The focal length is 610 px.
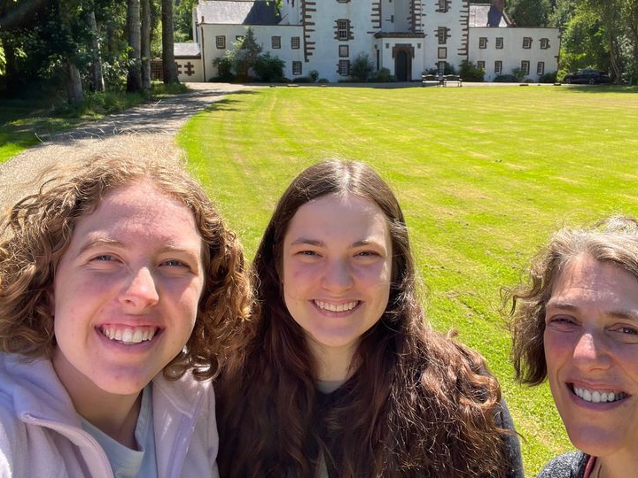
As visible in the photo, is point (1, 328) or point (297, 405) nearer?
point (1, 328)

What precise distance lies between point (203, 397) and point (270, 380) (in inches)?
11.2

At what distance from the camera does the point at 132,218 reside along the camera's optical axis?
188cm

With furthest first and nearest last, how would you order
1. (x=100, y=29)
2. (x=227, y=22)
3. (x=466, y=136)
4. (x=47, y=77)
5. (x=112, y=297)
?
1. (x=227, y=22)
2. (x=100, y=29)
3. (x=47, y=77)
4. (x=466, y=136)
5. (x=112, y=297)

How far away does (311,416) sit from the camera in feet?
7.67

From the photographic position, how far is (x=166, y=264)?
1.91 meters

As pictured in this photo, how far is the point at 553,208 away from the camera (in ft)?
31.0

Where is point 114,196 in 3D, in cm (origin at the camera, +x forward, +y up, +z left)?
(193, 13, 63)

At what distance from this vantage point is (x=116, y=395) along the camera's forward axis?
196cm

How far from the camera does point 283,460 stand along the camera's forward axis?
2.25m

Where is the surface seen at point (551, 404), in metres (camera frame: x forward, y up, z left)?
(4.38, -1.20, -1.69)

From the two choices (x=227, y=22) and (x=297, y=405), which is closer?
(x=297, y=405)

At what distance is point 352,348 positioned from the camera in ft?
7.90

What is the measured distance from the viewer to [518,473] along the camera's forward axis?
2.35m

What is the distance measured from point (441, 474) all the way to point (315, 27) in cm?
5582

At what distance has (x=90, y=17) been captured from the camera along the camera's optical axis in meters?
21.3

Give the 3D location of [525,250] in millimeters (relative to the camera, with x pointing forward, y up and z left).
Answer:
(7450, -148, -2549)

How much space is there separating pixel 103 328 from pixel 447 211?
8134 millimetres

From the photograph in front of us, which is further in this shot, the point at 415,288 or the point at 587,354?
the point at 415,288

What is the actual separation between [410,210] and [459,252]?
213cm

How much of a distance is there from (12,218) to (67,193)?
9.4 inches

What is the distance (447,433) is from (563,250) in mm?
795

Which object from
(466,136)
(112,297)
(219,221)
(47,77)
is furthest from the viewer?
(47,77)
